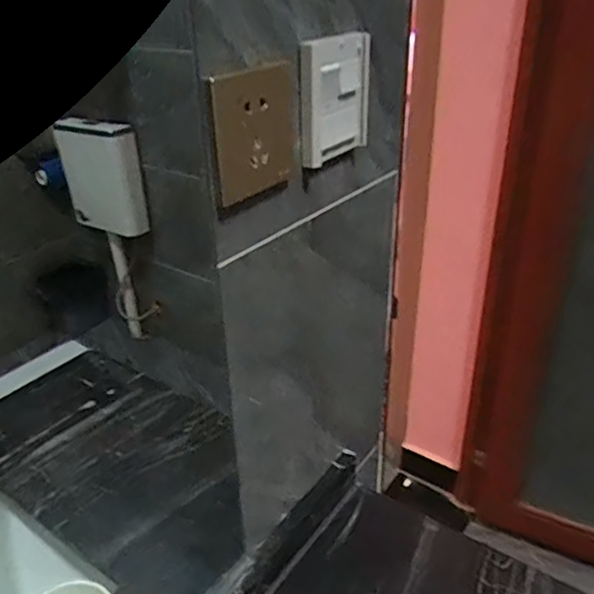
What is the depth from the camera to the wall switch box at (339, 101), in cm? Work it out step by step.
Edge pixels: (319, 37), (318, 168)
True span parallel to the image plane: about 11.2 cm
Span in the image = sqrt((319 - 318)^2 + (168 - 37)^2) = 131 px
Focal length: about 580 px
Depth = focal length * true span / span in the image = 580 * 11.2 / 131 = 49.6 cm
